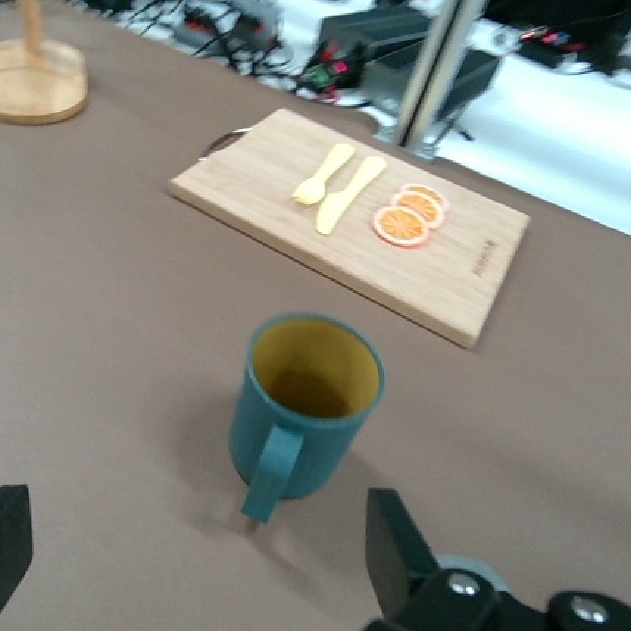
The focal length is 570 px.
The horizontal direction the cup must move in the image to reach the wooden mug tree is left.
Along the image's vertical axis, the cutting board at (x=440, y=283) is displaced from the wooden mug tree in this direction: down.
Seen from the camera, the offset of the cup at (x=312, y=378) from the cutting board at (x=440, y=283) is 14.0 cm to the left, 7.0 cm down and 14.8 cm back.
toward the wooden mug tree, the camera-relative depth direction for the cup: farther
